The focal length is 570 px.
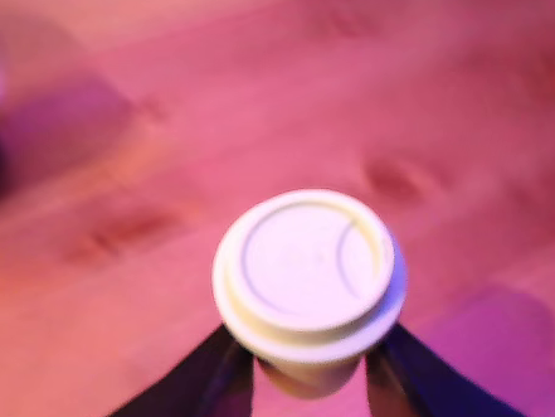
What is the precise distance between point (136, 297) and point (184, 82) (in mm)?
153

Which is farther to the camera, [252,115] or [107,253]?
[252,115]

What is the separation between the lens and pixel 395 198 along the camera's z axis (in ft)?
0.88

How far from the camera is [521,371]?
20.6 centimetres

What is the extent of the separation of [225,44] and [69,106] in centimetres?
10.6

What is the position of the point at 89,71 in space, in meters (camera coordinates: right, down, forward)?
(-0.115, -0.084, 0.349)

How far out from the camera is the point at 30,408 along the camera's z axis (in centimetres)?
20.2

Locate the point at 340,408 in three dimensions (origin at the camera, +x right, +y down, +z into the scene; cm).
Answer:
(2.2, 6.9, 19.9)

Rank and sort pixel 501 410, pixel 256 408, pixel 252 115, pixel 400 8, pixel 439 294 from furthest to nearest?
1. pixel 400 8
2. pixel 252 115
3. pixel 439 294
4. pixel 256 408
5. pixel 501 410

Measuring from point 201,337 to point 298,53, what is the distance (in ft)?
0.68

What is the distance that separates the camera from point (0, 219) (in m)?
0.26

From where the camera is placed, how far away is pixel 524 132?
0.30 meters

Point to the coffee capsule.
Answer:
(308,274)

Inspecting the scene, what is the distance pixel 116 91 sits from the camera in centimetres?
33.3

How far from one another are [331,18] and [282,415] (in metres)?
0.28

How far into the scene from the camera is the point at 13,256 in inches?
9.82

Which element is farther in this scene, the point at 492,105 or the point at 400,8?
the point at 400,8

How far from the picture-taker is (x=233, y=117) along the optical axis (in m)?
0.31
